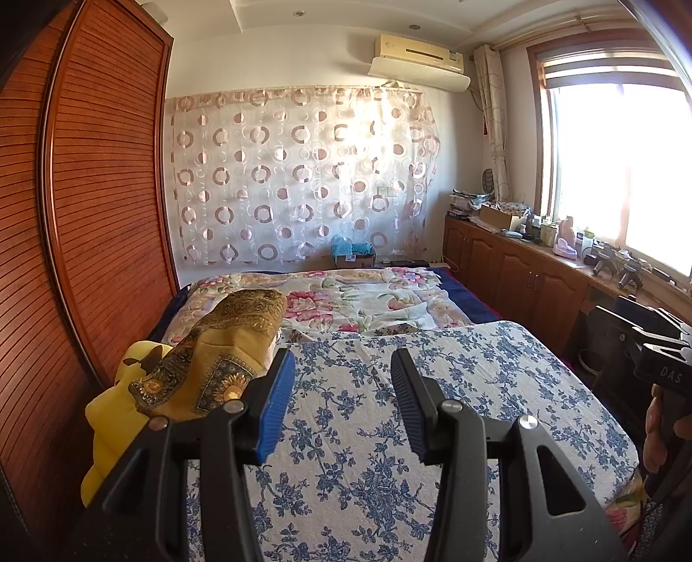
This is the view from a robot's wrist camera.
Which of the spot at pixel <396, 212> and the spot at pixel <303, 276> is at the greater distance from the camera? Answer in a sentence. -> That would be the spot at pixel <396, 212>.
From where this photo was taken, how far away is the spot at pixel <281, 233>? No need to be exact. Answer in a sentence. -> The camera is 2.1m from the spot at pixel <281, 233>.
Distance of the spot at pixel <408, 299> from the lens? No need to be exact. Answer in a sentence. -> I'd estimate 1.3m.
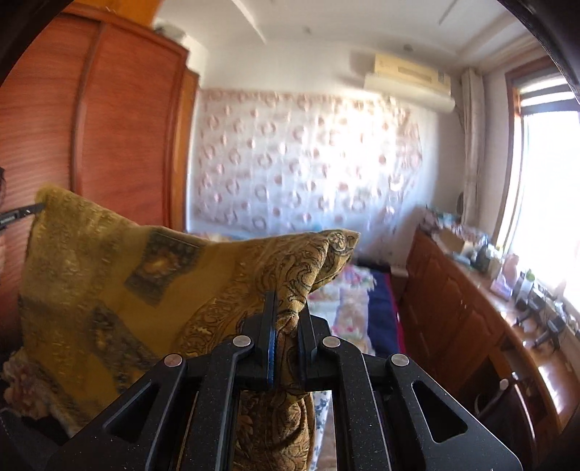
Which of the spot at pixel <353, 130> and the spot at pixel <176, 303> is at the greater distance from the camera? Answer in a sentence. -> That would be the spot at pixel <353, 130>.
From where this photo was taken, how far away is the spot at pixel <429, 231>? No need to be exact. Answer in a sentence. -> The camera is 1.7m from the spot at pixel <429, 231>.
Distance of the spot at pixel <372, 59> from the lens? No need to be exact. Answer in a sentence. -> I'd estimate 1.5m.
